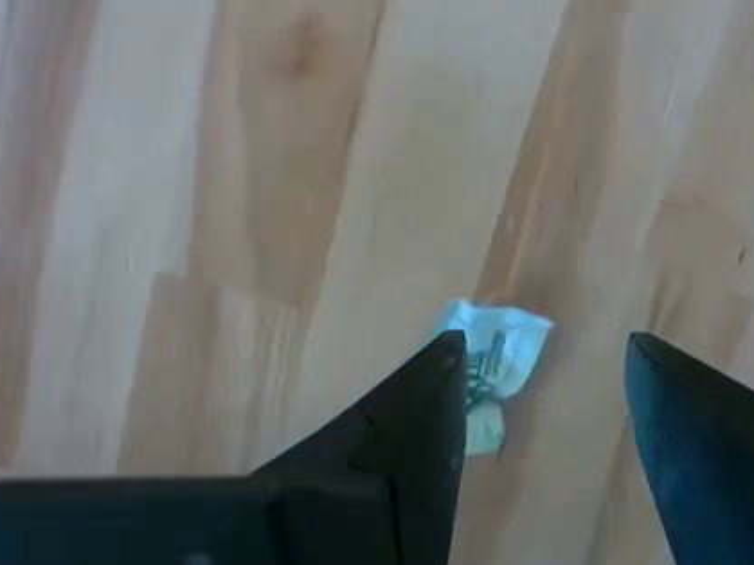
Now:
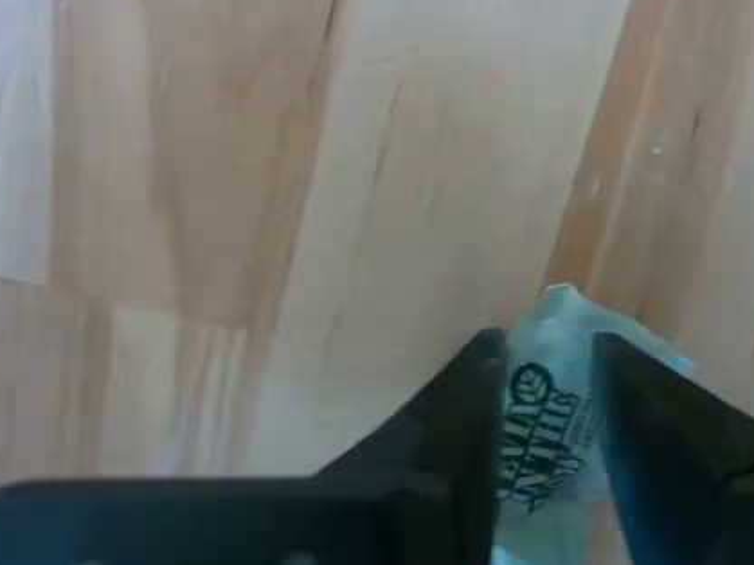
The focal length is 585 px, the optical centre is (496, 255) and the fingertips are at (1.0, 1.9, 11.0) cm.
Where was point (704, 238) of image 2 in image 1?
[585, 255]
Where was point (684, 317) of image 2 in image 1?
[569, 301]
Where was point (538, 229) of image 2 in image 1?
[475, 251]
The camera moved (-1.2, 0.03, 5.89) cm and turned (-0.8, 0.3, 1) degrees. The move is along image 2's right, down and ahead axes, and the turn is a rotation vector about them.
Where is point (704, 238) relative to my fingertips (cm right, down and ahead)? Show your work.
Same point in image 1: (585, 255)
Lens distortion: small
Without the rotation = (585, 255) rotated by (0.8, -0.3, -1) degrees = (582, 245)
Disparity in x = 582 - 704 = -122 px
Pixels from centre = 582 - 496 = 86 px
Depth = (focal length * move right - pixels from centre * move ahead) / disparity = (585 * (-1.2) - 86 * 5.89) / (-122) = (-702 - 506.54) / (-122) = -1208.54 / (-122) = 9.9 cm
Right of the camera = (x - centre x) * depth / focal length = (704 - 496) * 9.9 / 585 = 3.5 cm
Down from the camera = (y - centre y) * depth / focal length = (238 - 255) * 9.9 / 585 = -0.3 cm
From the fingertips = (right, down, depth) - fingertips = (3.5, -0.3, 9.9) - (1.0, 1.9, 11.0) = (2.5, -2.2, -1.1) cm
Between the fingers? no
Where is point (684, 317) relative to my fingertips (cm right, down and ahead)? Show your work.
Same point in image 1: (569, 301)
Lens distortion: small
Without the rotation = (569, 301) rotated by (0.8, -0.3, -1) degrees = (567, 292)
Disparity in x = 567 - 684 = -117 px
Pixels from centre = 567 - 496 = 71 px
Depth = (focal length * move right - pixels from centre * move ahead) / disparity = (585 * (-1.2) - 71 * 5.89) / (-117) = (-702 - 418.19) / (-117) = -1120.19 / (-117) = 9.6 cm
Right of the camera = (x - centre x) * depth / focal length = (684 - 496) * 9.6 / 585 = 3.1 cm
Down from the camera = (y - centre y) * depth / focal length = (317 - 255) * 9.6 / 585 = 1.0 cm
From the fingertips = (right, down, depth) - fingertips = (3.1, 1.0, 9.6) - (1.0, 1.9, 11.0) = (2.1, -0.9, -1.4) cm
Between the fingers? maybe
